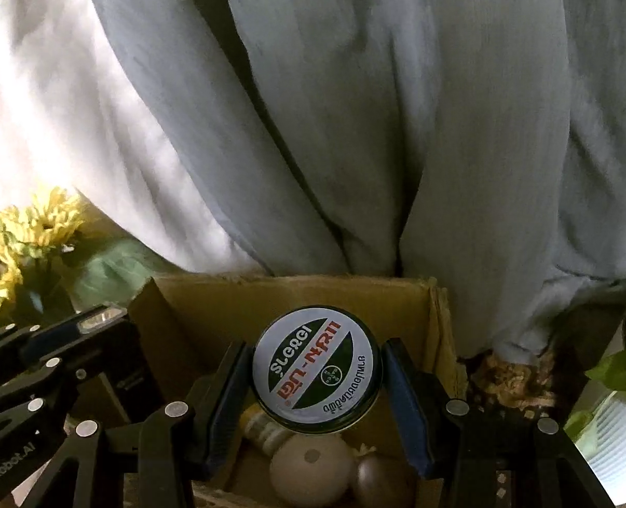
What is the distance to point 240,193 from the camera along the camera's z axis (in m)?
0.203

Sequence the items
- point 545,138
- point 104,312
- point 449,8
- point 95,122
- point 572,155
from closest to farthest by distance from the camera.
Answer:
point 449,8 < point 545,138 < point 104,312 < point 572,155 < point 95,122

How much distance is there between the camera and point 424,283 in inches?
7.58

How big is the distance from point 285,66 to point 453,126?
9.4cm

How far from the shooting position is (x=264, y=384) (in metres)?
0.103

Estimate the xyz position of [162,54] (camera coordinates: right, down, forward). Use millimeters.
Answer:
(-84, -112, 139)

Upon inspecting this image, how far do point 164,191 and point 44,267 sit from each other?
0.476ft

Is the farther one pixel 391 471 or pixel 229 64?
pixel 391 471

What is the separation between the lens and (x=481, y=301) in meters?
0.194

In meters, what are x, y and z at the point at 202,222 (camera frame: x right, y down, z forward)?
(-0.117, -0.034, 0.324)

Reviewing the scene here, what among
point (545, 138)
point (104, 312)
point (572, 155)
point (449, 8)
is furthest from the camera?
point (572, 155)

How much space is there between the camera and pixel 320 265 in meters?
0.240

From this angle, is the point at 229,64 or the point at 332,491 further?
the point at 332,491

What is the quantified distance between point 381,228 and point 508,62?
0.473ft

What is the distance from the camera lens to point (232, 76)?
15.4 cm

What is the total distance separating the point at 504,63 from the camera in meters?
0.094

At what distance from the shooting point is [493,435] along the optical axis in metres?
0.058

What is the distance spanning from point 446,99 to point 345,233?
0.130 metres

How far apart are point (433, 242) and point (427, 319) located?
0.186ft

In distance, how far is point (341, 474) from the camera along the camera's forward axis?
19.6 centimetres

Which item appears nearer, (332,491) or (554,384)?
(332,491)

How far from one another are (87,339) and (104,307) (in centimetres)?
3.4

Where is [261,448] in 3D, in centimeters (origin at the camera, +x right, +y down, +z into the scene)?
(-4.4, 16.5, 23.4)
